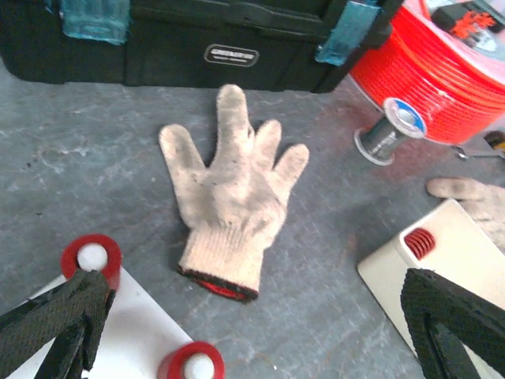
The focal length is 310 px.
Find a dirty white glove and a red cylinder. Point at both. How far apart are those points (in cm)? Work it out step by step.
Dirty white glove: at (232, 201), depth ≈ 26.2 cm
Red cylinder: at (111, 272), depth ≈ 16.9 cm
Gap across the image ≈ 7.0 cm
Depth gap = 26.2 - 16.9 = 9.3 cm
Straight-line distance = √(gap across the image² + depth gap²) = √(7.0² + 9.3²) = 11.6 cm
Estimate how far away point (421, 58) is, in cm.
41.0
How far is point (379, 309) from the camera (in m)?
0.295
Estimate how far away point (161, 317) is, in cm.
21.2
